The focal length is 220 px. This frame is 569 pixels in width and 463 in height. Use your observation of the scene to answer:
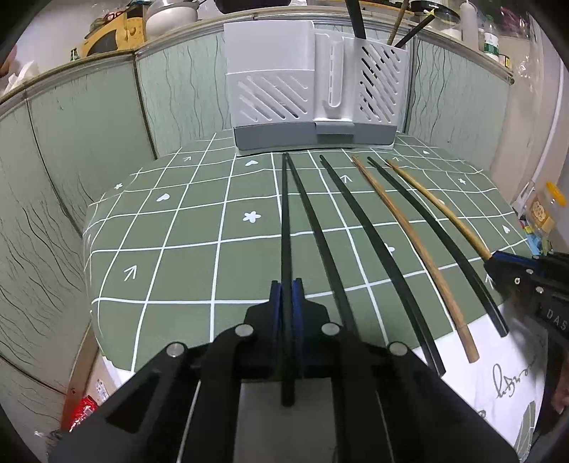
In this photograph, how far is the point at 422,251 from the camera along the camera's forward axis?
14.1 centimetres

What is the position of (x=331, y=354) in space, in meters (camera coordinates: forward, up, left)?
(0.068, -0.042, -0.017)

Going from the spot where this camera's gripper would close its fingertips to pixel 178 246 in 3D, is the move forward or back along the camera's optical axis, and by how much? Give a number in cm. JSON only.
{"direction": "forward", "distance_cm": 2.5}

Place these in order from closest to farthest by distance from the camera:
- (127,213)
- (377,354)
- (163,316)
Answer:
(377,354) < (163,316) < (127,213)

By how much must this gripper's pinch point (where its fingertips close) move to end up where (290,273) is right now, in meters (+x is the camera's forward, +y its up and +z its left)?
(0.006, 0.011, -0.004)

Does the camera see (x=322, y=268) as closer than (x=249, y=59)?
Yes

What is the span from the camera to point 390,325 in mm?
108

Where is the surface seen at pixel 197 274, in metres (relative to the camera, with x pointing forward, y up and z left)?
(0.137, -0.026, 0.058)

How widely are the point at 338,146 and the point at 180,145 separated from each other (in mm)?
652

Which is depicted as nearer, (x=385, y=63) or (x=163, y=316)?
(x=163, y=316)

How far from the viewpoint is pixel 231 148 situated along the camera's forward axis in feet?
0.972

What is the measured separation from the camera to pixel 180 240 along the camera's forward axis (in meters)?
0.161

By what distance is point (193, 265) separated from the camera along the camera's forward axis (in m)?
0.143

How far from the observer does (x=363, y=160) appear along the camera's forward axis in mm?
252

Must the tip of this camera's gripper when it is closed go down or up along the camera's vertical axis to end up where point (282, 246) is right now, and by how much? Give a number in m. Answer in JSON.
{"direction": "up", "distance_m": 0.028}

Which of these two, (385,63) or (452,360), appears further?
(385,63)

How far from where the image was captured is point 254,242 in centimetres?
15.7

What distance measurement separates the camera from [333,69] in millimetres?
206

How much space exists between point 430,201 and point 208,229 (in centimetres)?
21.8

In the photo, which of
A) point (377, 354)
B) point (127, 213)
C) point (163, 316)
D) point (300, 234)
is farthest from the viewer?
point (127, 213)

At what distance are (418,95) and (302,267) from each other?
2.134 feet

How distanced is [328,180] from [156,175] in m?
0.217

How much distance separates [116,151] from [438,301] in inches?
32.73

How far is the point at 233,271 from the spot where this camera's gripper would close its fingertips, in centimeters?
3.6

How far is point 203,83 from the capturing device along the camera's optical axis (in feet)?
1.730

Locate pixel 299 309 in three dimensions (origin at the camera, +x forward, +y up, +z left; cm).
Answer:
(9.2, -3.2, -0.7)

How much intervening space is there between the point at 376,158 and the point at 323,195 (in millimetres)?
127
